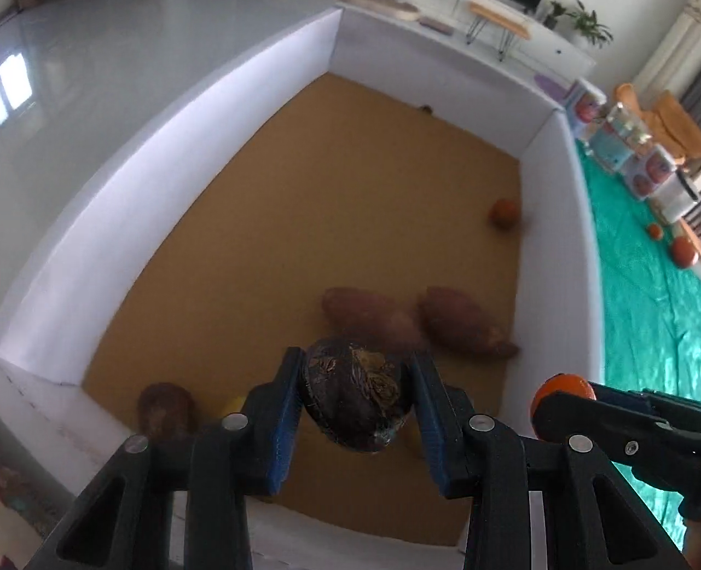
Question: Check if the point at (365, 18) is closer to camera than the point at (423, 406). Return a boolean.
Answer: false

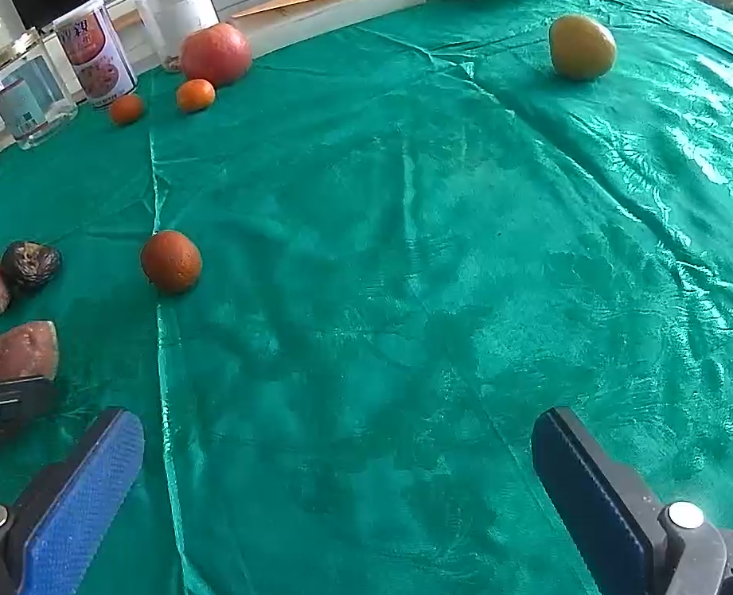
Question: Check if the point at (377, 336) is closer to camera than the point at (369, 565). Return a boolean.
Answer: false

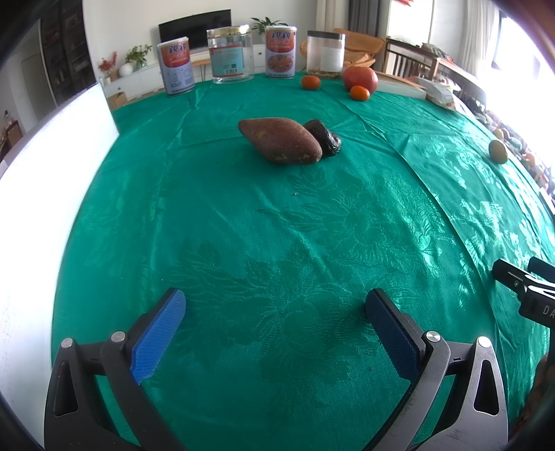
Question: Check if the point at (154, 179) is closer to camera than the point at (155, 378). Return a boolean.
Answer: false

